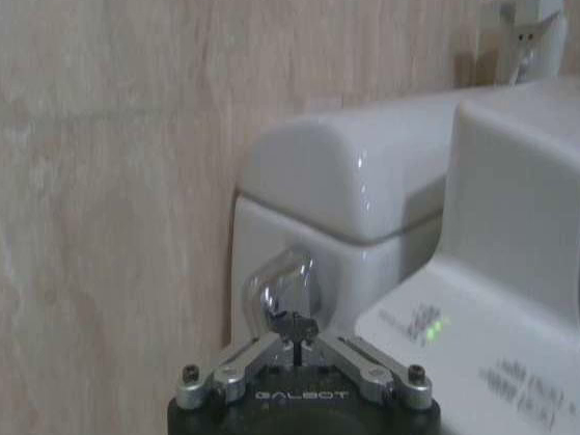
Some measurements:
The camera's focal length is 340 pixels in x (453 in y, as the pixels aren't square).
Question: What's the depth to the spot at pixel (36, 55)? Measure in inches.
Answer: 8.9 in

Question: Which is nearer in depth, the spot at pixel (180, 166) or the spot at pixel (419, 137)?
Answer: the spot at pixel (419, 137)

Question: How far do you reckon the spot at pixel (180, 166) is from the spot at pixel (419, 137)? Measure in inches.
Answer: 8.3 in

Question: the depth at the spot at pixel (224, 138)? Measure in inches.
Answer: 13.4 in

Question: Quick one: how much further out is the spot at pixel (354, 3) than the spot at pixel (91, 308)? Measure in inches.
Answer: 6.8 in

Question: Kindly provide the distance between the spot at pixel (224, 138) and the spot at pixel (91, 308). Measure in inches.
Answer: 6.6 in

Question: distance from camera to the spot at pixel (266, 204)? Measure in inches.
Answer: 11.6 in

